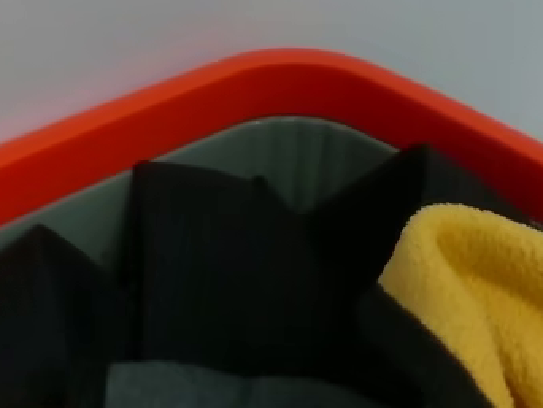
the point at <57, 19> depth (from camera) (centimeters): 28.6
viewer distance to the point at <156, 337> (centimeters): 30.5
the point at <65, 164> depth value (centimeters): 30.6
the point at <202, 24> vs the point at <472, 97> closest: point at <202, 24>
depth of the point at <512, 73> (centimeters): 50.9
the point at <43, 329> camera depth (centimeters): 28.1
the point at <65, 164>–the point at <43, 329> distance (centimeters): 5.4
